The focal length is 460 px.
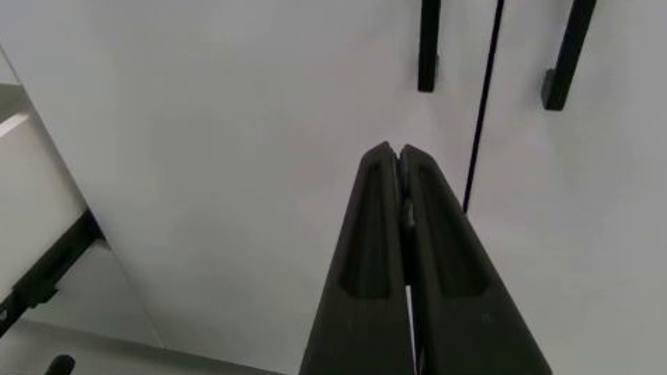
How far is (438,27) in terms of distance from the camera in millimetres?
270

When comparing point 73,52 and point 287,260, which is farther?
point 287,260

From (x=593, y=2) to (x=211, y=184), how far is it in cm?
34.0

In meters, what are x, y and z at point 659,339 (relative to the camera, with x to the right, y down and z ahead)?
(0.323, 0.151, 0.434)

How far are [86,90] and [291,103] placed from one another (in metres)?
0.184

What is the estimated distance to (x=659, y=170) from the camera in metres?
0.319

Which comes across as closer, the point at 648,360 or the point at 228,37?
the point at 228,37

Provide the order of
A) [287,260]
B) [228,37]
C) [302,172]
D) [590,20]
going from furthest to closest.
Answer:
1. [287,260]
2. [302,172]
3. [228,37]
4. [590,20]

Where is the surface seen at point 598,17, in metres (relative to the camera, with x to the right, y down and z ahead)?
(0.161, -0.103, 0.263)

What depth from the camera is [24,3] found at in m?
0.358

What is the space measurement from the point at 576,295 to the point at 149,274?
0.476 metres

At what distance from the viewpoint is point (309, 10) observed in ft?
0.993

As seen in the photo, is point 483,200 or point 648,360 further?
point 648,360

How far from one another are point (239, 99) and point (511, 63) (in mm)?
205

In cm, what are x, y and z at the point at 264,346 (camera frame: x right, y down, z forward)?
(-8.9, 20.7, 61.1)

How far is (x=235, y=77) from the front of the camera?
0.353 metres

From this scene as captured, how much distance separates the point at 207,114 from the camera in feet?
1.254

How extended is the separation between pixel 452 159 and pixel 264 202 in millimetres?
181

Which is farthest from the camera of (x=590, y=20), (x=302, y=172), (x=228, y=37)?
(x=302, y=172)

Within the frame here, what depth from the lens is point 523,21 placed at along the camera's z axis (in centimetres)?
27.6

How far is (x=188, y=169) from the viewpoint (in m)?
0.431

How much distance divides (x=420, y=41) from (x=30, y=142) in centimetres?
39.7

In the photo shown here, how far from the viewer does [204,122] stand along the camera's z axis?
39.0 centimetres
